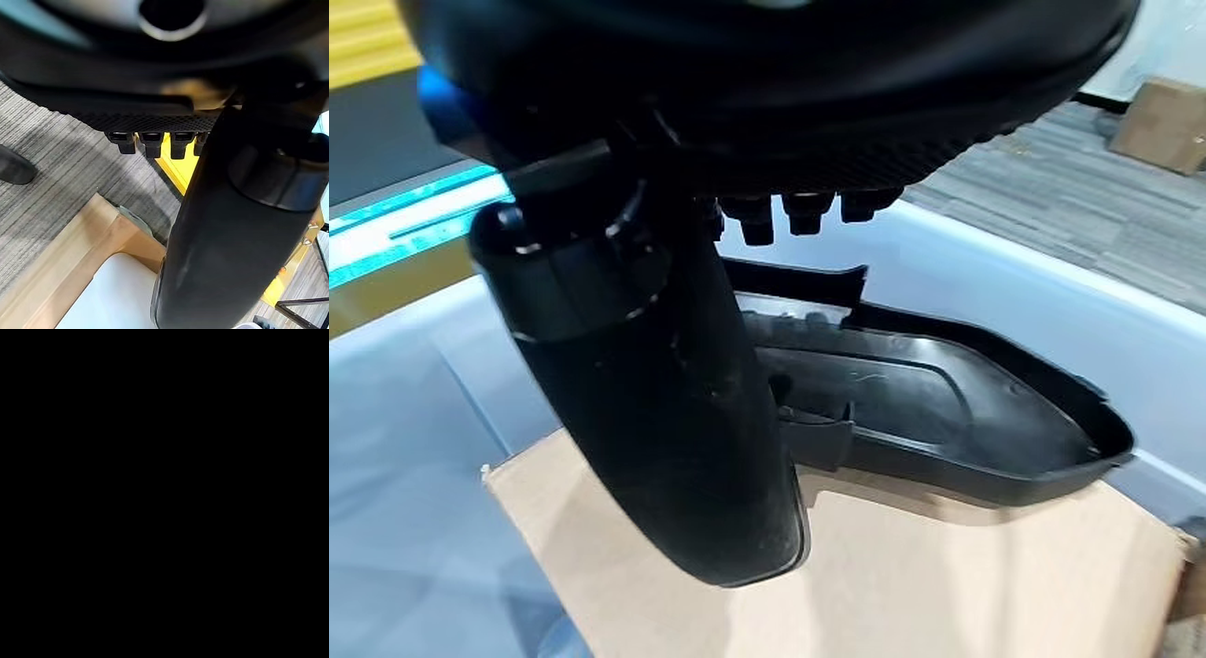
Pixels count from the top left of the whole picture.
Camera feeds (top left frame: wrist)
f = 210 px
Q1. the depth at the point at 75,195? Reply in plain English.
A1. 57.6 cm.

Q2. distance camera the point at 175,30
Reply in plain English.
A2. Maybe 4.3 cm.

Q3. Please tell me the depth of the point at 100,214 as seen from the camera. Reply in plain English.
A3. It's 48.4 cm away.

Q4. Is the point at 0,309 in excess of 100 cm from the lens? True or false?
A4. False.

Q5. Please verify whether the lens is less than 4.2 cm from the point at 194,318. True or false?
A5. False.

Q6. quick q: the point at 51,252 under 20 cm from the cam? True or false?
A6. False.

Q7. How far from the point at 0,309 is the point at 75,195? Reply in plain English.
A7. I'd say 30.3 cm.

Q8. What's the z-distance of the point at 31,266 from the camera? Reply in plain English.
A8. Roughly 51.8 cm.

